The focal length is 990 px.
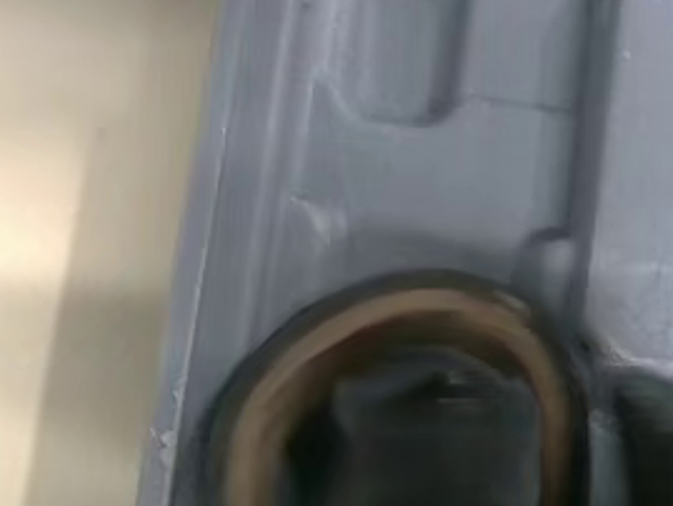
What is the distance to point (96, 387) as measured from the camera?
0.119m

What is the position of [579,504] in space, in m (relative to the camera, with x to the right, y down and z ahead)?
(0.024, 0.025, 0.095)

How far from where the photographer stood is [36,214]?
4.85 inches

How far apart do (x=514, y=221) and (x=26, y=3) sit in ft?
0.218

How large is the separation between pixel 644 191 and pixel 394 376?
36 mm

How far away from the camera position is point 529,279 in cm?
11.0

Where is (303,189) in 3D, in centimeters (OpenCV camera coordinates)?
(-0.4, -0.7, 11.3)

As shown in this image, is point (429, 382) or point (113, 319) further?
point (113, 319)

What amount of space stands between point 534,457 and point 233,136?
48 mm

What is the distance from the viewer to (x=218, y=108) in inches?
4.22

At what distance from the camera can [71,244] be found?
0.401ft

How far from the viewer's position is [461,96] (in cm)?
11.6

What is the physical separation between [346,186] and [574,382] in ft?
0.114

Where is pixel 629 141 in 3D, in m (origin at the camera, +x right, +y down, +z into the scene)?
(0.033, -0.013, 0.109)

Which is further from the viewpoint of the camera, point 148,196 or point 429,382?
point 148,196

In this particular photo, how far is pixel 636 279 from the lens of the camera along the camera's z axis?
0.107 metres

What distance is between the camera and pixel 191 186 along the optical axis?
0.104m

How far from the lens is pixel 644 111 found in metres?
0.109
